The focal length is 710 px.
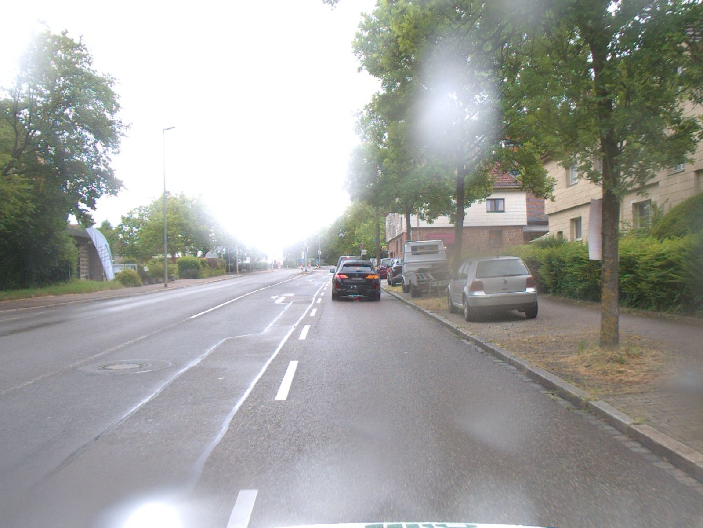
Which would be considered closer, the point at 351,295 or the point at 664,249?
the point at 664,249

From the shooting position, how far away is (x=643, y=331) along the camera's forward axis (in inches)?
487

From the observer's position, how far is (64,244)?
133 ft

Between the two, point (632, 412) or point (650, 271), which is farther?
point (650, 271)

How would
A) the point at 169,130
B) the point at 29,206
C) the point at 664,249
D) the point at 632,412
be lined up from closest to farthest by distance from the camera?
the point at 632,412
the point at 664,249
the point at 29,206
the point at 169,130

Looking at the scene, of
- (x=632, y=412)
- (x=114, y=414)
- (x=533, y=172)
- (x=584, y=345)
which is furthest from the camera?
(x=533, y=172)

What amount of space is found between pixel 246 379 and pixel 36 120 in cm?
3122

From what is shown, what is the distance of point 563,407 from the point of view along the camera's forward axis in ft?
24.3

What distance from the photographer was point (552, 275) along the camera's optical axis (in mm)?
22391

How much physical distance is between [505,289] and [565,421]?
9.48 meters

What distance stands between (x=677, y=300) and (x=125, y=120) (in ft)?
98.4

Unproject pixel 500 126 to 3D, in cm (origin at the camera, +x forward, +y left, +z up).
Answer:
(2236, -475, 418)

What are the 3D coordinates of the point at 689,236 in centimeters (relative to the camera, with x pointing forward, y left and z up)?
(1382, -672, 53)

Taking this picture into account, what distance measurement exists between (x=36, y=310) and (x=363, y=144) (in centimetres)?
1682

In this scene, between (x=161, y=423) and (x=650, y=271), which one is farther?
(x=650, y=271)

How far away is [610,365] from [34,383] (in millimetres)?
7381

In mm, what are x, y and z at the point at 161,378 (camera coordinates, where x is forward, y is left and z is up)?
(9205, 2429, -1394)

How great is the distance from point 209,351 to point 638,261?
404 inches

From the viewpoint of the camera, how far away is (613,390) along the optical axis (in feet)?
24.9

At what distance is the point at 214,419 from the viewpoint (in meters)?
6.96

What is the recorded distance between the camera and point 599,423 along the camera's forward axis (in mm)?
6642

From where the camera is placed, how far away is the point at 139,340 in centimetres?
1402

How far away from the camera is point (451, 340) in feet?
44.8
